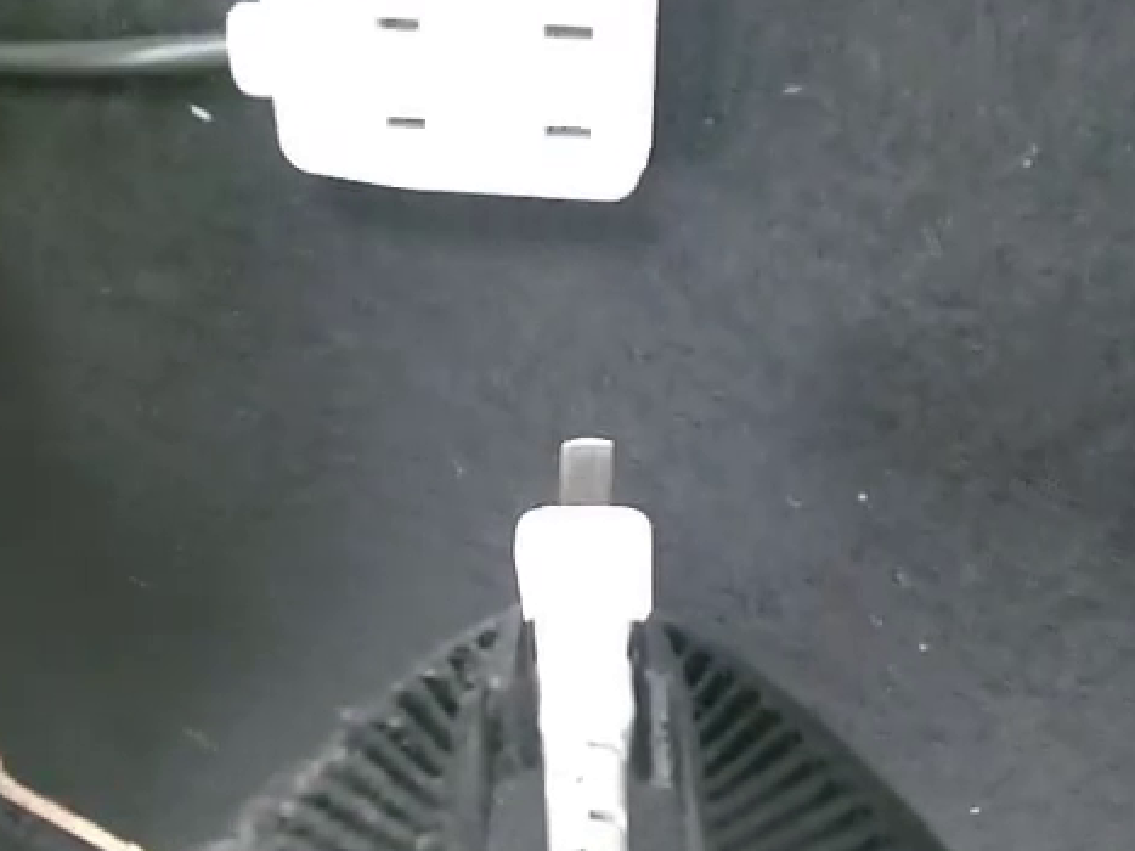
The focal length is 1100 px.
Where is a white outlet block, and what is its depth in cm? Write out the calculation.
Pixel: (453, 93)
Endpoints: (230, 53), (655, 72)
Apparent size = √((655 − 230)² + (72 − 53)²) = 425 px
Real size ≈ 5.6 cm
Distance from the camera = focal length × real size / apparent size = 1100 × 5.6 / 425 = 14.5 cm
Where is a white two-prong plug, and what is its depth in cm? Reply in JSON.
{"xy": [579, 582], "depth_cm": 12.5}
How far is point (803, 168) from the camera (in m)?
0.159
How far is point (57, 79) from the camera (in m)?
0.158
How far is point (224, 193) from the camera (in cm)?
16.5
